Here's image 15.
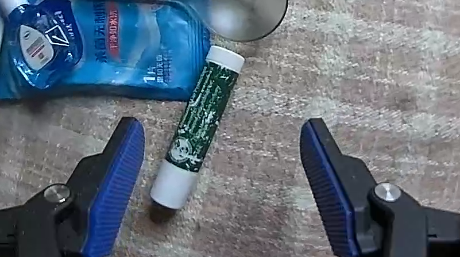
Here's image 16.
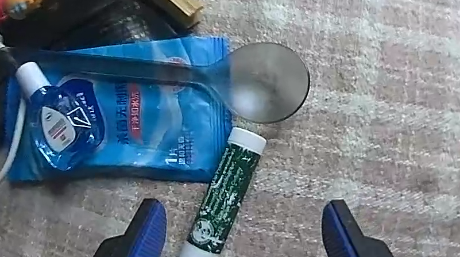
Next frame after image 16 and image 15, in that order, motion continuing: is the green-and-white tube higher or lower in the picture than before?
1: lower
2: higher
2
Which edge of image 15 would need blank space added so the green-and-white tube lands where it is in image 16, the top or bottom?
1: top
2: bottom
1
